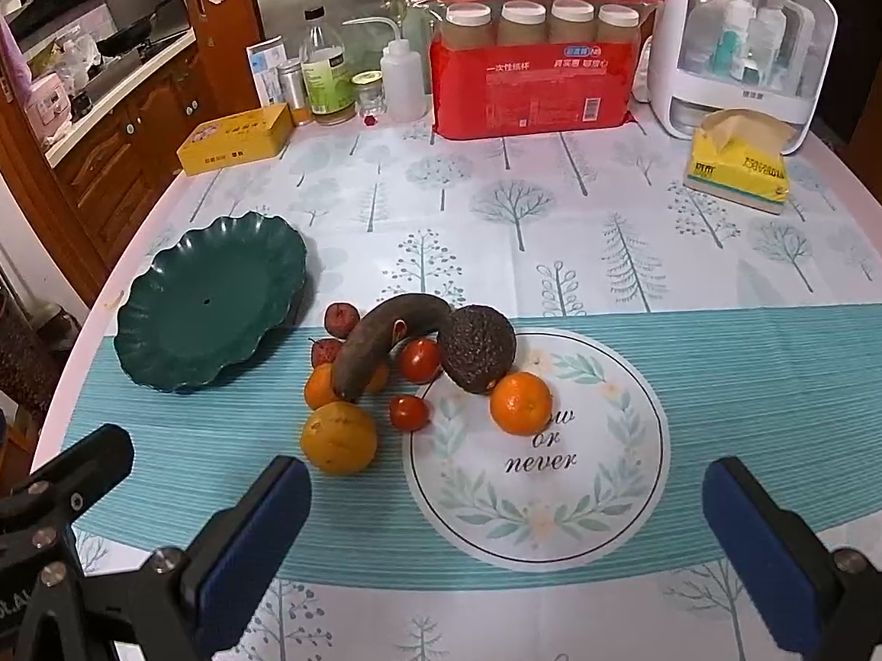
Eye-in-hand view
- Is the dark avocado narrow enough relative to a 100 millimetres gripper opening? Return a boolean.
= True
- left or right: which way does the brown overripe banana go to reach the empty dark green scalloped plate @ [211, 302]?
= left
- Taking the empty dark green scalloped plate @ [211, 302] as the reference point, is the dark avocado to the right or to the left in the picture?
= right
